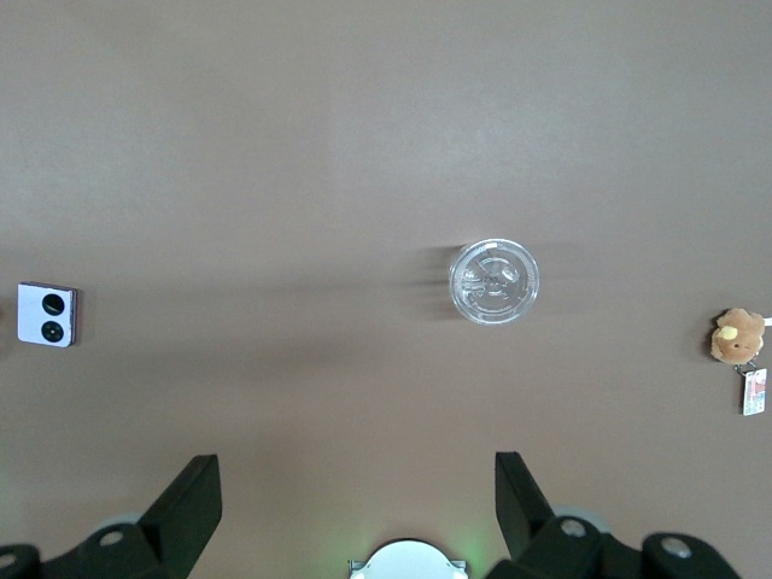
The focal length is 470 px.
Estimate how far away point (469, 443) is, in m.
0.699
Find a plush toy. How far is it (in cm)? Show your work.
Pixel: (736, 343)
Endpoints: (730, 363), (746, 311)
Apparent size = sqrt((746 - 730)^2 + (363 - 311)^2) = 54 px
Actual size: about 7.5 cm
Depth = focal length * actual size / apparent size = 470 * 7.5 / 54 = 65.3 cm
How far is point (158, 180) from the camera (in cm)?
63.2
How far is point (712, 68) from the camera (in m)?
0.598
